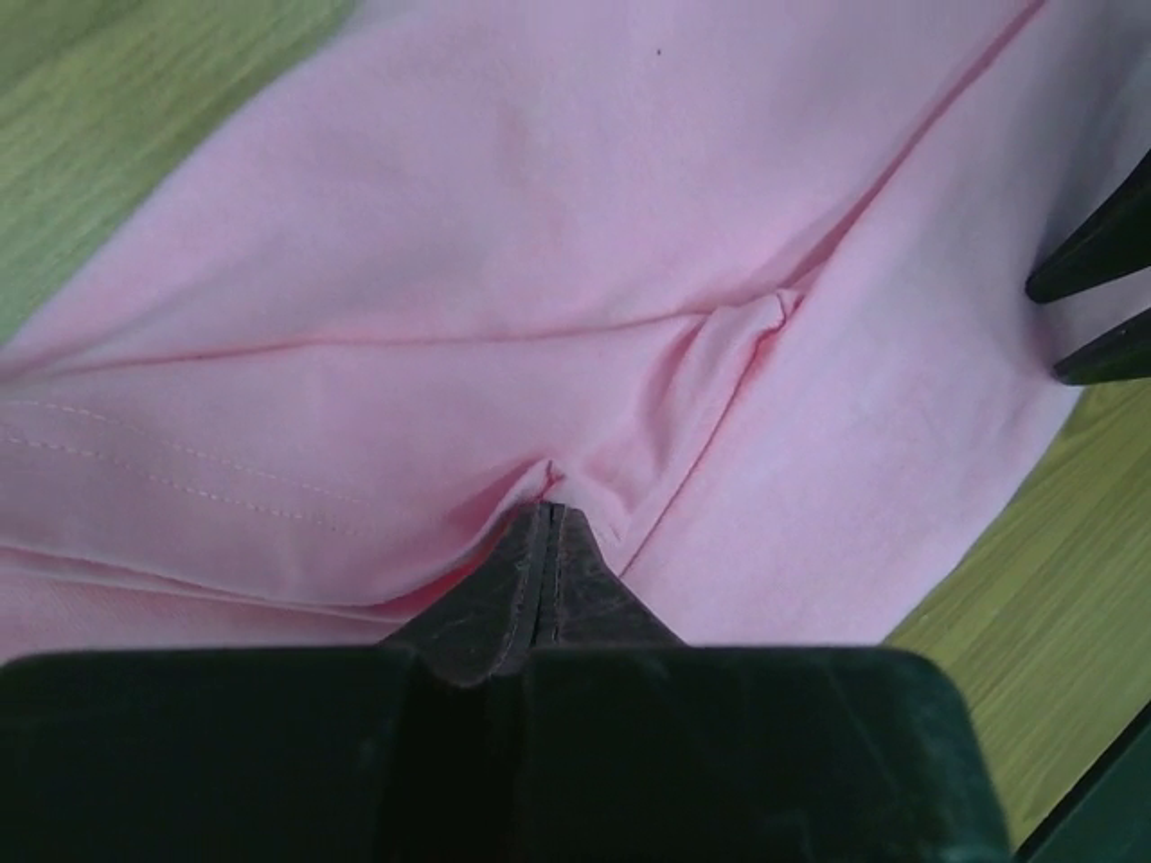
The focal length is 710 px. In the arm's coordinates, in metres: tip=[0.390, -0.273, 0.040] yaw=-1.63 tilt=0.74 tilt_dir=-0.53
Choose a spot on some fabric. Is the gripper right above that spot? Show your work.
Fabric: pixel (669, 268)
Spot straight below the gripper: (541, 507)
Gap right in the image ≈ 0.034 m
Gap up in the image ≈ 0.051 m
Image right, in the arm's axes = (cos(yaw), sin(yaw)) = (cos(-1.63), sin(-1.63)) = (-0.059, -0.998)
Image up, in the arm's axes = (-sin(yaw), cos(yaw)) = (0.998, -0.059)
Move = gap right × image right + gap up × image up = 0.034 × (-0.059, -0.998) + 0.051 × (0.998, -0.059) = (0.049, -0.037) m
New position = tip + move = (0.390, -0.273) + (0.049, -0.037) = (0.439, -0.310) m
Distance to move = √(0.049² + (-0.037)²) = 0.061 m
Lined up (within 0.02 m)? 0.061 ≥ 0.02, so no
